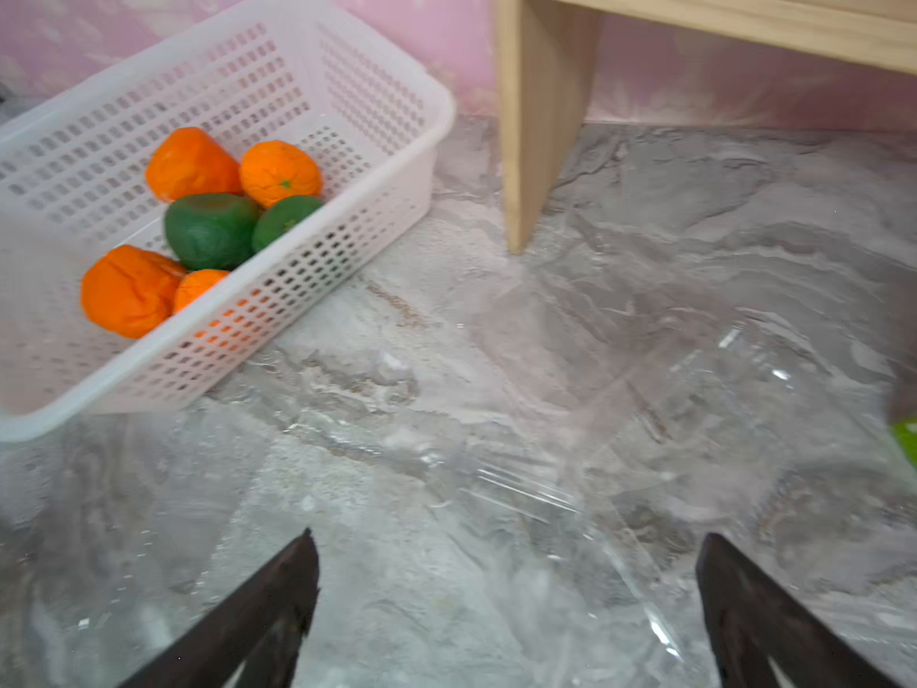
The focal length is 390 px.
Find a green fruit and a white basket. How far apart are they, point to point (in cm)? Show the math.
Green fruit: pixel (209, 221), depth ≈ 30.5 cm
White basket: pixel (281, 70), depth ≈ 38.9 cm
Offset across the image ≈ 16.6 cm
Depth offset = 38.9 - 30.5 = 8.4 cm
Straight-line distance = √(offset across the image² + depth offset²) = √(16.6² + 8.4²) = 18.6 cm
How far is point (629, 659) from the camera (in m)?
0.242
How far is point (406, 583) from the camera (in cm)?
26.3
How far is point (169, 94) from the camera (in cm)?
33.9
